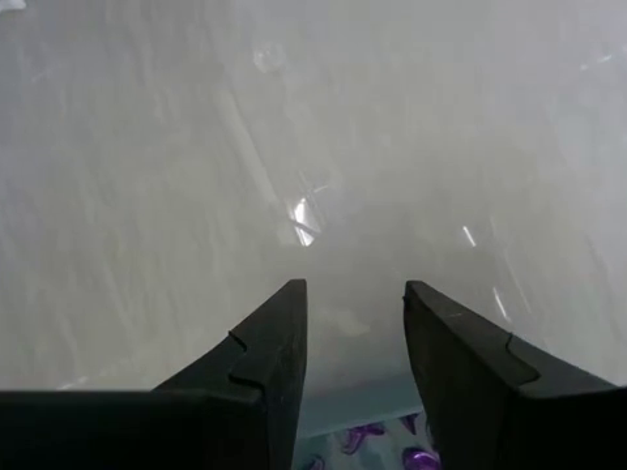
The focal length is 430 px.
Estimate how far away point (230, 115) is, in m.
0.212
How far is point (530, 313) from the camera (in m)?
0.196
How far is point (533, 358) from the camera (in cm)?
6.8
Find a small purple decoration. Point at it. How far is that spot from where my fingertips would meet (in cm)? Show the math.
Where the fingertips would meet: pixel (367, 305), depth ≈ 10.9 cm
Small purple decoration: pixel (358, 432), depth ≈ 20.3 cm
Ahead = object depth − fingertip depth = 20.3 − 10.9 = 9.4 cm
Right of the fingertips ≈ 0.5 cm
Down from the fingertips ≈ 7.7 cm
Distance = √(ahead² + right² + down²) = √(9.4² + 0.5² + 7.7²) = 12.2 cm
